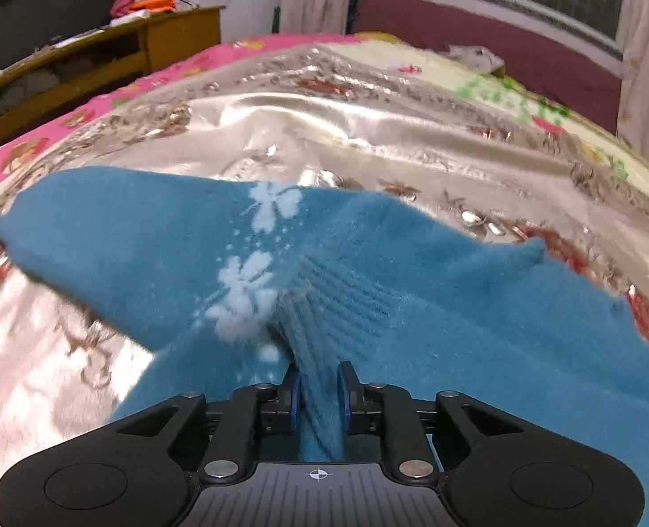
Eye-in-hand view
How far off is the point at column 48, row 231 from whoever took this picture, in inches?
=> 7.6 inches
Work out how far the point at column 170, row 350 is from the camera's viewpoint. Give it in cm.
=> 14.2 centimetres
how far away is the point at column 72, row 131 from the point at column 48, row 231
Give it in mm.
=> 355 millimetres
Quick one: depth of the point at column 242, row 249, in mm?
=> 208 millimetres
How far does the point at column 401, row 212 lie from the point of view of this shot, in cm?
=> 22.5 centimetres
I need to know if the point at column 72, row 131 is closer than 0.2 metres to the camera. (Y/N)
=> N
